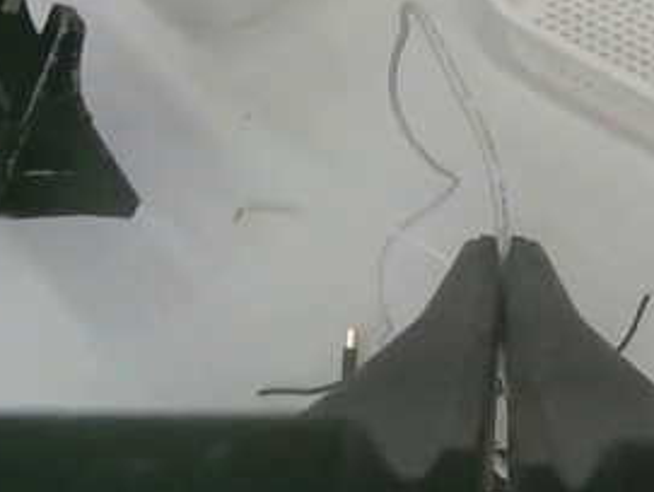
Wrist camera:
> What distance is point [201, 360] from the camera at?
62.5 centimetres
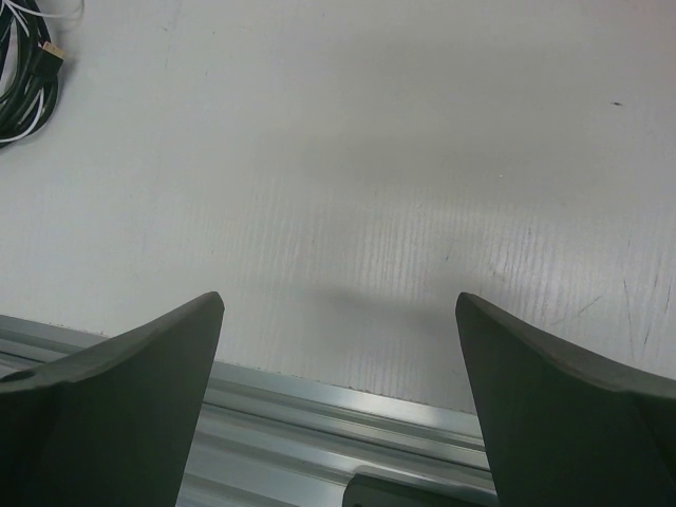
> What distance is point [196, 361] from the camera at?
12.7 centimetres
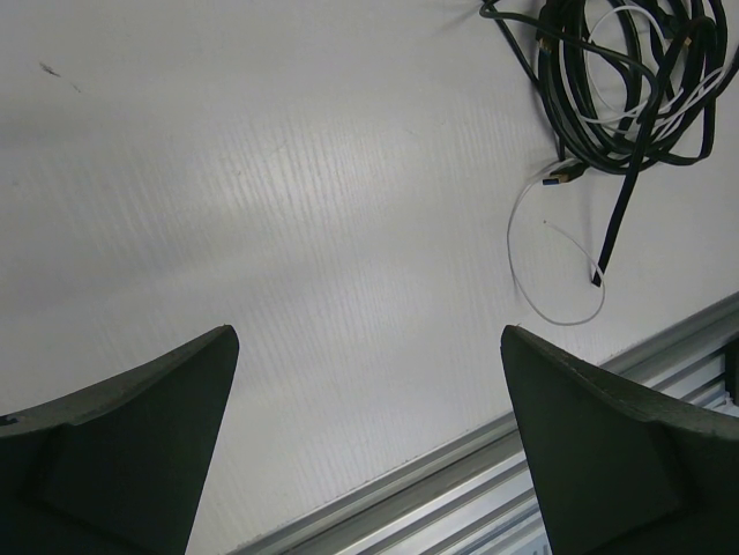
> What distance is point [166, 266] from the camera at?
22.6 centimetres
